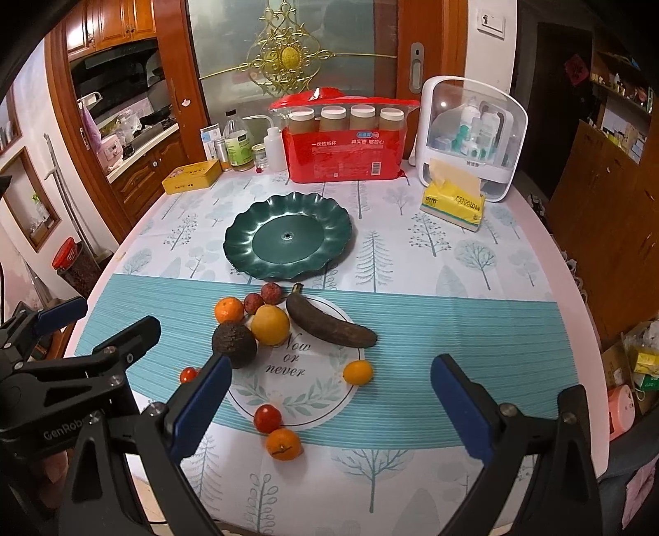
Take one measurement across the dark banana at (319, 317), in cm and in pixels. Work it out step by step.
Actual size ≈ 13.0 cm
Edges: (287, 296), (364, 347)
Size in the image = √((364 − 287)² + (347 − 296)²) = 92 px
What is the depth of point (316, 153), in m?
0.522
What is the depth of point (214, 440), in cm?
25.5
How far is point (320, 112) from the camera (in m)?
0.459
